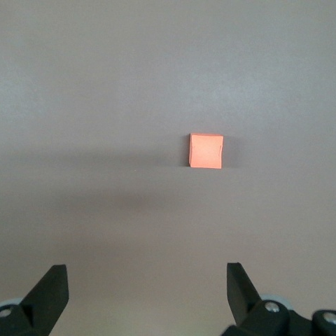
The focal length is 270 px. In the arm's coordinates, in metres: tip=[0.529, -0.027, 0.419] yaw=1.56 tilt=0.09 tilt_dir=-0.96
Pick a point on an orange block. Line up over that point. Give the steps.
Orange block: pixel (206, 150)
Spot straight below the gripper: (172, 163)
Gap right in the image ~ 0.069 m
Gap up in the image ~ 0.032 m
Image right, in the arm's axes = (cos(yaw), sin(yaw)) = (cos(1.56), sin(1.56)) = (0.011, 1.000)
Image up, in the arm's axes = (-sin(yaw), cos(yaw)) = (-1.000, 0.011)
Move = gap right * image right + gap up * image up = 0.069 * (0.011, 1.000) + 0.032 * (-1.000, 0.011) = (-0.031, 0.069) m
New position = tip + move = (0.529, -0.027) + (-0.031, 0.069) = (0.498, 0.042) m
Length of the move = sqrt((-0.031)**2 + 0.069**2) = 0.076 m
Lined up before the move (within 0.02 m)? 0.076 >= 0.02, so no
